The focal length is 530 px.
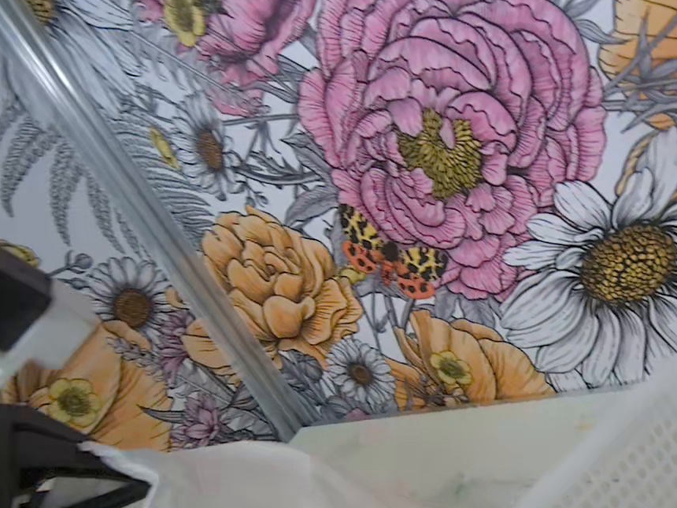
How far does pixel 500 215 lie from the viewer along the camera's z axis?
0.564 metres

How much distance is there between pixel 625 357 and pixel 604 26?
1.076 feet

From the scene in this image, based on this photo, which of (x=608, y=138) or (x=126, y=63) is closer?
(x=608, y=138)

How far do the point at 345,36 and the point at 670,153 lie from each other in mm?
344

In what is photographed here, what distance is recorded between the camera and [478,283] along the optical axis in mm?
622

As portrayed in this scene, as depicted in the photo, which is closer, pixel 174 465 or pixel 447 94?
pixel 174 465

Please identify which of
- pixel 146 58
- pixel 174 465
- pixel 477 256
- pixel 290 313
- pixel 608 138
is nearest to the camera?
pixel 174 465

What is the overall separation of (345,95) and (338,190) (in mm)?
114

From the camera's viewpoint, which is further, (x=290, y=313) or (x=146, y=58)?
(x=290, y=313)

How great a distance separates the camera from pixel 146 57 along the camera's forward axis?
766 mm

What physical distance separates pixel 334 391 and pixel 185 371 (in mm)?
227

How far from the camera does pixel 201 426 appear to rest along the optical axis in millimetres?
871

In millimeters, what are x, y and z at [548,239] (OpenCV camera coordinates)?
(226, -14, 541)

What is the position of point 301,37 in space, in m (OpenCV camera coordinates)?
(-0.032, -0.214, 0.618)

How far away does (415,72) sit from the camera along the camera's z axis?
0.555 metres

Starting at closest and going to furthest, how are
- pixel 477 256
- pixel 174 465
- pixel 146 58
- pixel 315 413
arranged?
1. pixel 174 465
2. pixel 477 256
3. pixel 146 58
4. pixel 315 413

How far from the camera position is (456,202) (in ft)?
1.938

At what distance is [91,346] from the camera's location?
0.804 meters

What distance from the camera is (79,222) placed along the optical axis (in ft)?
2.747

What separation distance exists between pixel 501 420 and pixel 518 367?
0.071 m

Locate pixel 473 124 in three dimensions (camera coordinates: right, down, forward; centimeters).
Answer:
(14.0, -12.3, 53.9)

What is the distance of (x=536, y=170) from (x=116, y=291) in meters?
0.615

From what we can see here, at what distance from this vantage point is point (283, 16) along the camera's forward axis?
0.620 m
